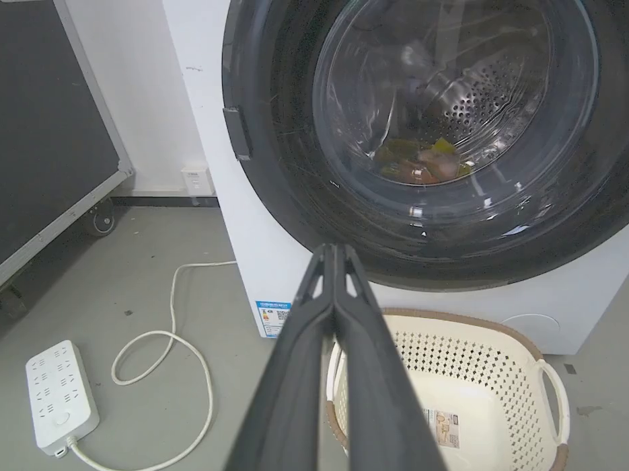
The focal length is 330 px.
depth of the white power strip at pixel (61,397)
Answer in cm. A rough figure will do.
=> Close to 61 cm.
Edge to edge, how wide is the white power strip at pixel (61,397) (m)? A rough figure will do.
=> Close to 0.11 m.
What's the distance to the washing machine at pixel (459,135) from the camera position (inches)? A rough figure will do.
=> The camera is 17 in from the washing machine at pixel (459,135).
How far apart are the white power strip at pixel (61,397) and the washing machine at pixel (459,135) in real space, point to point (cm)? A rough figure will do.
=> Best guess: 83 cm.
